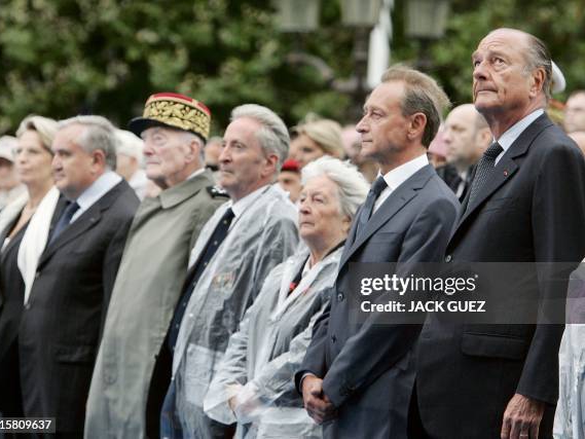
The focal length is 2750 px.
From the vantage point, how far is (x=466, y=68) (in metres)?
36.3

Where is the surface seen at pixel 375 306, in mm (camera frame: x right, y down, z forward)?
(353, 370, 11656)

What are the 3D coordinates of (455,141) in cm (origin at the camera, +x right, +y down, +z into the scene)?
(104, -50, 1750)

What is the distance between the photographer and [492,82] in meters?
10.8

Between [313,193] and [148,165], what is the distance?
122 inches

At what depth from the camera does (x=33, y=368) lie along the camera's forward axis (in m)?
16.4

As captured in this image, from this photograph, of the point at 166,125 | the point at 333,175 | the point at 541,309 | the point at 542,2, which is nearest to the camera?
the point at 541,309

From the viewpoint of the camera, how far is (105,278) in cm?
1644

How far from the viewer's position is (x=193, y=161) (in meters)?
16.3

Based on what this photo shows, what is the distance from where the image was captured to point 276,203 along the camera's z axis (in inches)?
582

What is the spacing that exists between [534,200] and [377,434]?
1.64 m

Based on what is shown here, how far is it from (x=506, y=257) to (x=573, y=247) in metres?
0.42

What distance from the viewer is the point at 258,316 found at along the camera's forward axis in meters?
13.6

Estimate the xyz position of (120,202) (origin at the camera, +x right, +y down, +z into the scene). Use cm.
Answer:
(-106, -11, 1695)

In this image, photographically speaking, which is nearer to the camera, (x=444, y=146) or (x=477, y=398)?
(x=477, y=398)

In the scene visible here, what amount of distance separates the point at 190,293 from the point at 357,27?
10346 millimetres

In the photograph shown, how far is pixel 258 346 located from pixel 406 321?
2089 millimetres

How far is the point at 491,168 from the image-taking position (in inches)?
431

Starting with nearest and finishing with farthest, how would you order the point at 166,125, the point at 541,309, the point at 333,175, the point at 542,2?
the point at 541,309 < the point at 333,175 < the point at 166,125 < the point at 542,2

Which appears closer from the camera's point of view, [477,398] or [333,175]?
[477,398]

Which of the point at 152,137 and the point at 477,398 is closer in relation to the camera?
the point at 477,398

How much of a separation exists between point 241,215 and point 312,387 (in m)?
2.94

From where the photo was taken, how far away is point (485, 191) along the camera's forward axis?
35.0 feet
